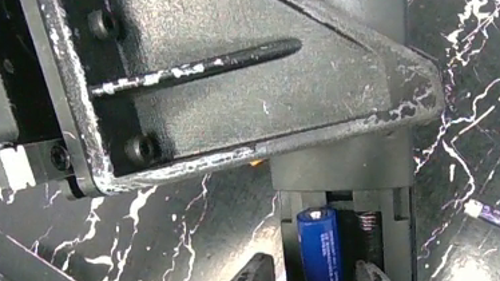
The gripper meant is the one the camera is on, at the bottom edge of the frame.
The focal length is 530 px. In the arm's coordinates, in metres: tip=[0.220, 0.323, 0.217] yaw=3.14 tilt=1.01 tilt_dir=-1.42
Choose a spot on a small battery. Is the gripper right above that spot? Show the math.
Small battery: at (316, 224)
Spot straight below the gripper: (310, 278)
Offset right in the picture ≈ 0.006 m
Offset up in the picture ≈ 0.013 m
Picture right, in the arm's axes = (cos(yaw), sin(yaw)) = (cos(3.14), sin(3.14)) = (-1.000, 0.002)
Picture up, in the arm's axes = (-sin(yaw), cos(yaw)) = (-0.002, -1.000)
Move = offset right * picture right + offset up * picture up = 0.006 * (-1.000, 0.002) + 0.013 * (-0.002, -1.000) = (-0.006, -0.013) m
Goal = tip + move = (0.220, 0.323) + (-0.006, -0.013) = (0.214, 0.310) m
Length of the move = sqrt((-0.006)^2 + (-0.013)^2) = 0.014 m
Lined up (within 0.02 m)? 0.014 < 0.02, so yes
